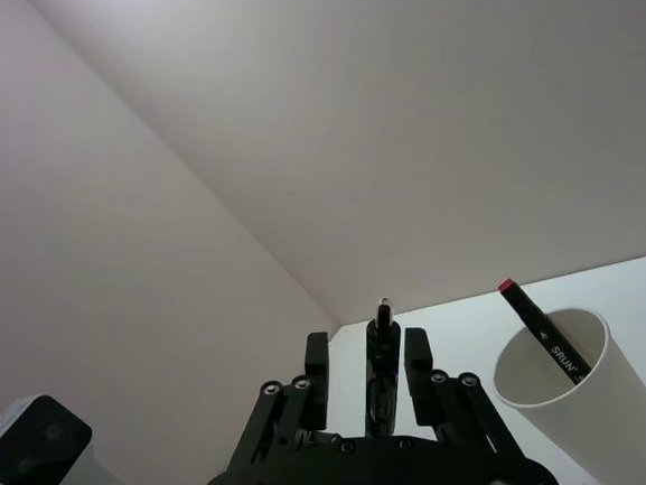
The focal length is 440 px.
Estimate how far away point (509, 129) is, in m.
0.489
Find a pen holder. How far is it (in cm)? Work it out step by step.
Location: (606, 422)
Opposite edges: (551, 438), (640, 381)
Size in the image = sqrt((640 - 551)^2 + (438 - 381)^2) = 106 px
Actual size ≈ 6.8 cm
Distance = focal length * actual size / size in the image = 440 * 6.8 / 106 = 28.2 cm
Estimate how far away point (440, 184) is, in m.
0.603
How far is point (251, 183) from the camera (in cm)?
88.8
